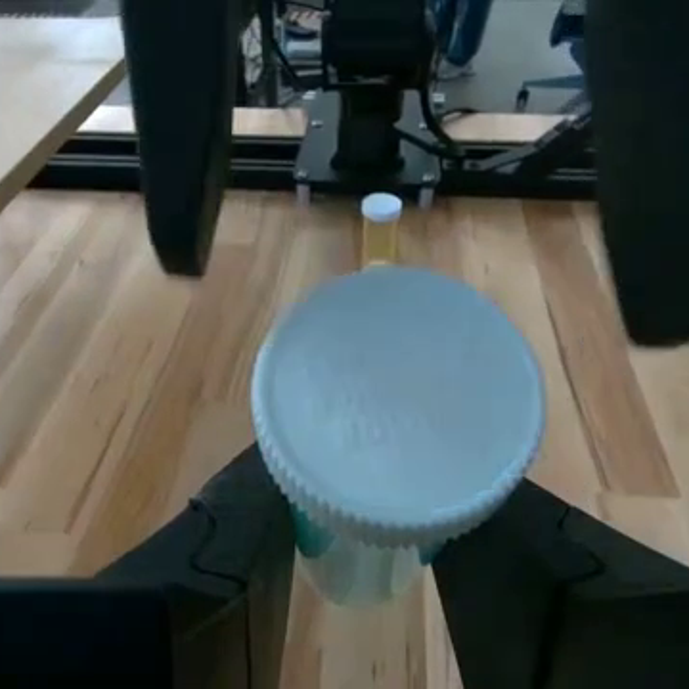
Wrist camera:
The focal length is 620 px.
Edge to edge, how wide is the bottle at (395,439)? About 2.9 centimetres across.
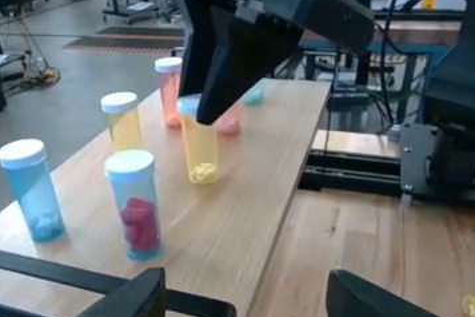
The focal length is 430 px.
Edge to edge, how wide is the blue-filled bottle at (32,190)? About 2.2 centimetres across.
